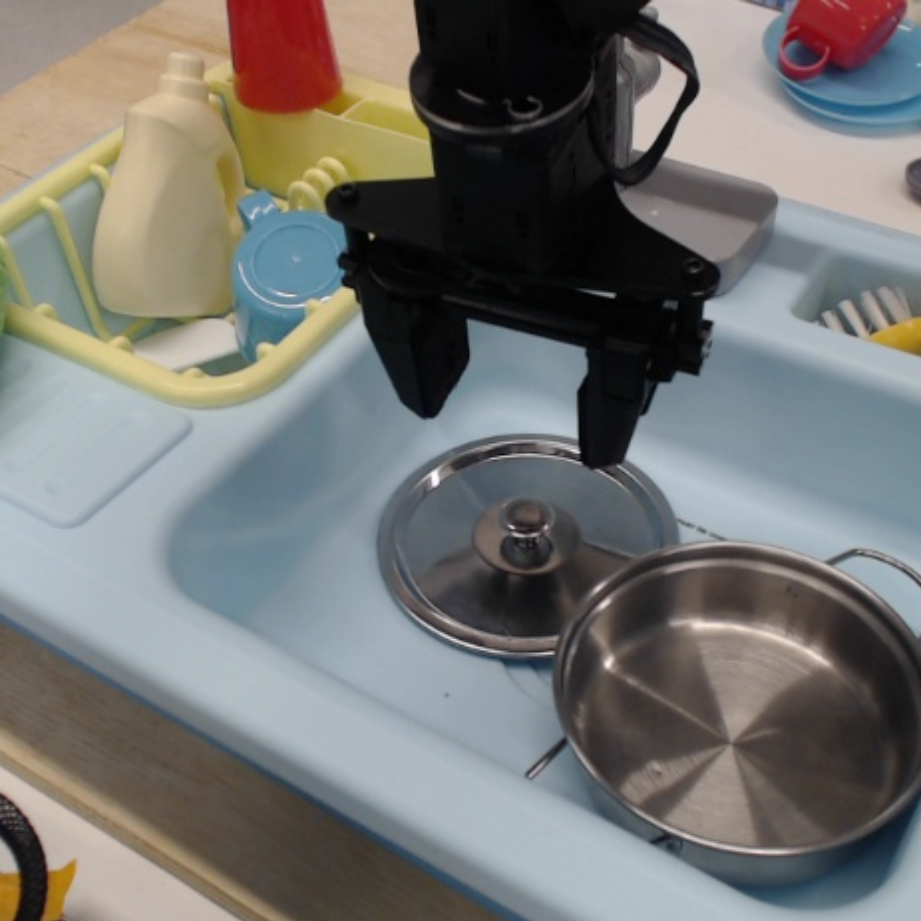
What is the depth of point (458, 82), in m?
0.252
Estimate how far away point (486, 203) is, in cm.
27.4
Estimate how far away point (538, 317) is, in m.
0.306
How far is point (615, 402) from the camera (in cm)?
30.4
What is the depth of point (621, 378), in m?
0.296
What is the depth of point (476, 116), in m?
0.250
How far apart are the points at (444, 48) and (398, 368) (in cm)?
10.3
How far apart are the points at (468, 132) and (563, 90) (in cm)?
2.3
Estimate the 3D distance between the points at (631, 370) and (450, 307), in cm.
5.5
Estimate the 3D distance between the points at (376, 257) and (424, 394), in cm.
4.5
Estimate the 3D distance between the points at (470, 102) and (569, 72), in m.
0.022
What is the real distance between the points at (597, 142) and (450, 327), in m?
0.076
